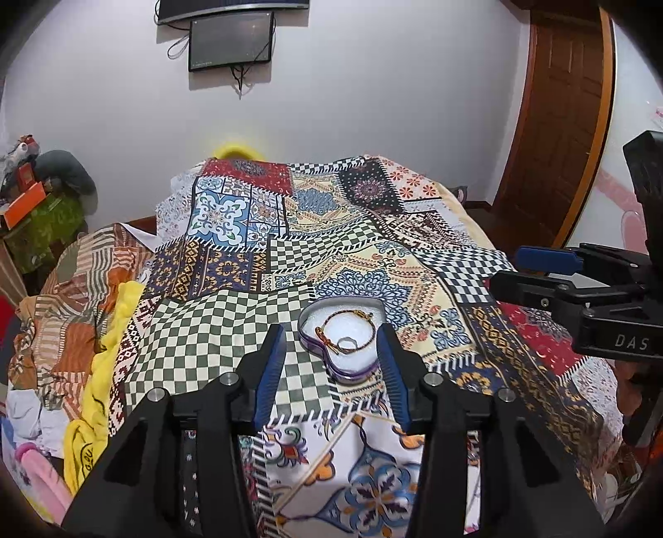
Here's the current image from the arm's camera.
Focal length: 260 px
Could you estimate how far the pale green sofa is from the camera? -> not found
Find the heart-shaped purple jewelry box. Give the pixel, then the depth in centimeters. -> column 365, row 370, 23 centimetres
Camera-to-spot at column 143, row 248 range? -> about 67 centimetres
